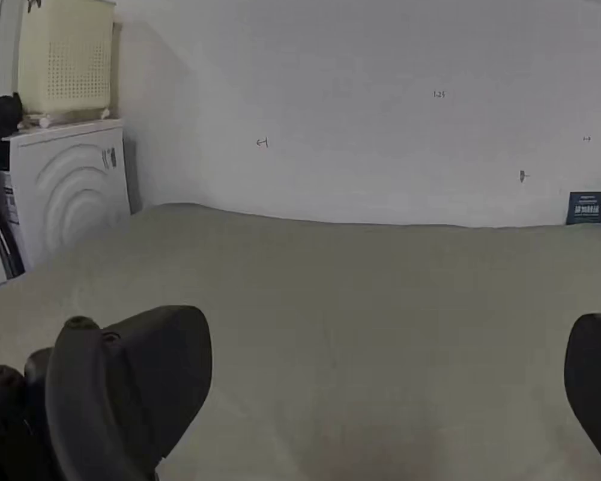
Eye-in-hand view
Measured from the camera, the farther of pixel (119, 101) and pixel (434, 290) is pixel (119, 101).
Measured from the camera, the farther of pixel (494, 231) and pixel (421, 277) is pixel (494, 231).
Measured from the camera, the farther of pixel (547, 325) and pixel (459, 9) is pixel (459, 9).
